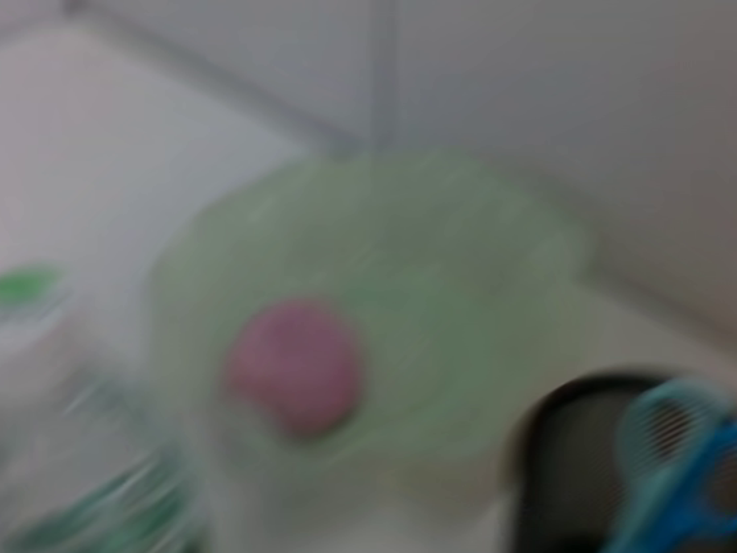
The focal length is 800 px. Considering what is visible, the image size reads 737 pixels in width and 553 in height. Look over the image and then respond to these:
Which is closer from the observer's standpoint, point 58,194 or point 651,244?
point 651,244

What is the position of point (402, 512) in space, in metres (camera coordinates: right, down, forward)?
(0.016, 0.109, 0.368)

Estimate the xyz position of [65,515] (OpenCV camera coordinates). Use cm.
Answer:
(-8.5, 6.7, 22.7)

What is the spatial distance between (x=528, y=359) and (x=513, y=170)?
0.365ft

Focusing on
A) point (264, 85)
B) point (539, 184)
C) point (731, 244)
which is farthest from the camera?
point (264, 85)

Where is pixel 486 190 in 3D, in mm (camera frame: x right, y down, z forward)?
(70, -51, 475)

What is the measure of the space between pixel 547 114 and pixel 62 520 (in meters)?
0.31

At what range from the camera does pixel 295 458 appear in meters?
0.36

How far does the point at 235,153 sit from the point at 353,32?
17.2cm

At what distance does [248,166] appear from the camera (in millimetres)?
612

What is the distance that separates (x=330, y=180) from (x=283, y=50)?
0.11 meters

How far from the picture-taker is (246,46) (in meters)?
0.58

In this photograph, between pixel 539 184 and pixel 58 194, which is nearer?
pixel 539 184

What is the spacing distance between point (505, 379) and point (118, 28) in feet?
1.64

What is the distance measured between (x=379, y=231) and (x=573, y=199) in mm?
118

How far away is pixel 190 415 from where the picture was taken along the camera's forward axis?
1.341ft

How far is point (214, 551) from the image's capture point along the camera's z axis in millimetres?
359

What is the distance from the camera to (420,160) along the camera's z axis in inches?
19.80

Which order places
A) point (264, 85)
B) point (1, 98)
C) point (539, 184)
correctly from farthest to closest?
point (1, 98)
point (264, 85)
point (539, 184)

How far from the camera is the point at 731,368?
0.42m

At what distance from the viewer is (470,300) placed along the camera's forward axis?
456mm

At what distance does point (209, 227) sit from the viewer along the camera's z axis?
474 mm

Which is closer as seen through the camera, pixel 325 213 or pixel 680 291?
pixel 680 291
